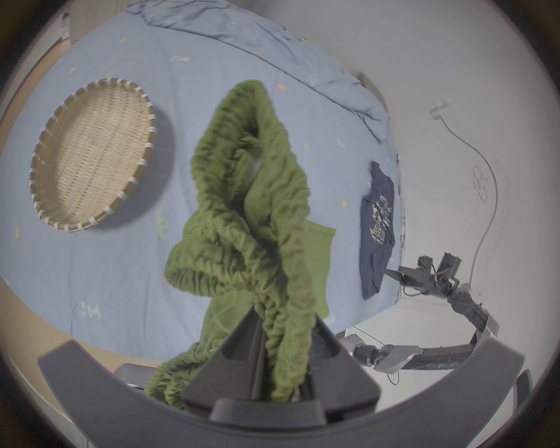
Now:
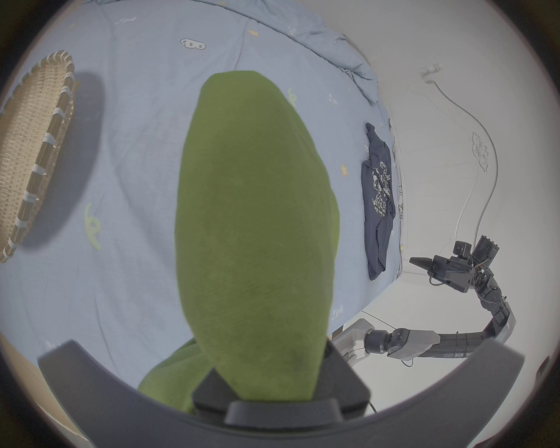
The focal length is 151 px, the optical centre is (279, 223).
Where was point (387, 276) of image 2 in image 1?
[382, 299]
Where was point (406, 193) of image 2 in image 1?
[409, 224]
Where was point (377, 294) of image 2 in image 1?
[371, 315]
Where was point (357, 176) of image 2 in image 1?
[356, 209]
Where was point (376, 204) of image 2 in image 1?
[374, 233]
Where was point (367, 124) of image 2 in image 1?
[372, 162]
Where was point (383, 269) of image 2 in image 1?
[377, 290]
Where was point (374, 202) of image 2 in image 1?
[372, 231]
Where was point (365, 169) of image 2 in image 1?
[365, 202]
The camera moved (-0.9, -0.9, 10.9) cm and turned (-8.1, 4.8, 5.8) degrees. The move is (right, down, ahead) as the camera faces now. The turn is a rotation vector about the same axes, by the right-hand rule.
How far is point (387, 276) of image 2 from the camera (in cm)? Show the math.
Same point in image 1: (382, 299)
Lens distortion: too large to triangulate
Depth ≈ 61.9 cm
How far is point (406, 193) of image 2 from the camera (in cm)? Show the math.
Same point in image 1: (409, 224)
Lens distortion: too large to triangulate
Depth ≈ 73.8 cm
